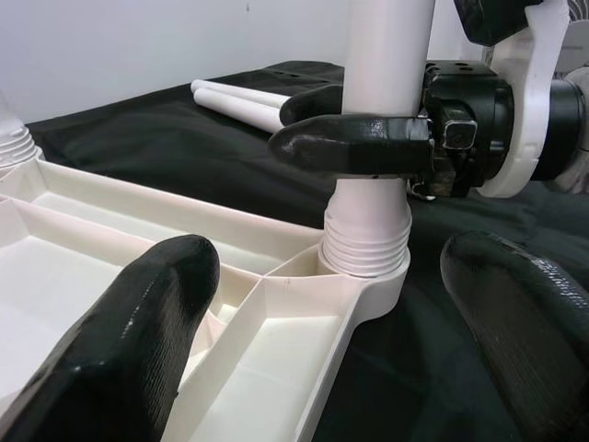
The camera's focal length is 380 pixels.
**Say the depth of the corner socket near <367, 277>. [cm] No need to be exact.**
The corner socket near <367, 277> sits about 20 centimetres away.

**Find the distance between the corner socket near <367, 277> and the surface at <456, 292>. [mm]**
My estimate is 110 millimetres.

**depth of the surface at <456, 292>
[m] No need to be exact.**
Roughly 0.10 metres from the viewpoint.

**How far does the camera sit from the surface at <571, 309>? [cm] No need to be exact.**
It's roughly 6 centimetres from the lens.

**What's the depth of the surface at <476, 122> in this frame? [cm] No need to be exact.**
Around 16 centimetres.

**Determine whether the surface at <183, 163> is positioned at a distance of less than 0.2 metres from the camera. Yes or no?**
No

